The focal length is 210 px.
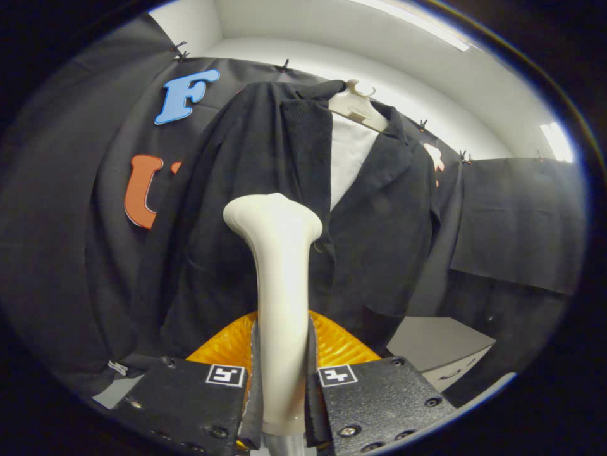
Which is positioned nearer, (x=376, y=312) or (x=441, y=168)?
(x=376, y=312)

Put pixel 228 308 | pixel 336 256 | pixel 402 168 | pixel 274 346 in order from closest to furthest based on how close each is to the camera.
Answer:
1. pixel 274 346
2. pixel 228 308
3. pixel 336 256
4. pixel 402 168

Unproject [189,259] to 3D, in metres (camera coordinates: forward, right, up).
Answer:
(0.206, -0.128, -0.041)

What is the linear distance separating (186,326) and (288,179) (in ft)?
0.805

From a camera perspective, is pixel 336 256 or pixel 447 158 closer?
pixel 336 256

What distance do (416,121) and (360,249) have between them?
1057 millimetres

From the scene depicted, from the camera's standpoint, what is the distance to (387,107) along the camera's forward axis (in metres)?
0.330

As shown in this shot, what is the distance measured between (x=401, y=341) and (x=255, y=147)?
1.708ft

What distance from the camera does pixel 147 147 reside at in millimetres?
551

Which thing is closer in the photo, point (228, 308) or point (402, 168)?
point (228, 308)

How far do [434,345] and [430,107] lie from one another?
1406 millimetres

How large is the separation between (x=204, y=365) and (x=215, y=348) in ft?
0.083

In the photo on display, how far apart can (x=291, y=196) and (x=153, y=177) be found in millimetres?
633

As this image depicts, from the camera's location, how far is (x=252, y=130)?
0.236 metres

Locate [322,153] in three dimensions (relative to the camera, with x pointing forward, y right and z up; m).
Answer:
(0.259, 0.027, 0.113)

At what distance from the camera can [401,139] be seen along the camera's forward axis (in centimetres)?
30.3

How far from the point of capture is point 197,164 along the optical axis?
0.767ft

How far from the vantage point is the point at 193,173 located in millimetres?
232

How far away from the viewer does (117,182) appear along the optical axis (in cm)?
51.4

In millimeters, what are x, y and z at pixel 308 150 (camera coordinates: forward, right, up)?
(245, 7, 112)

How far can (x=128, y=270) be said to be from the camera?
1.839 ft

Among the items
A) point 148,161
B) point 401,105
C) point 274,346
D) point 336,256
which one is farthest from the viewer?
point 401,105

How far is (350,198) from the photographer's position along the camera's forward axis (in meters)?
0.261
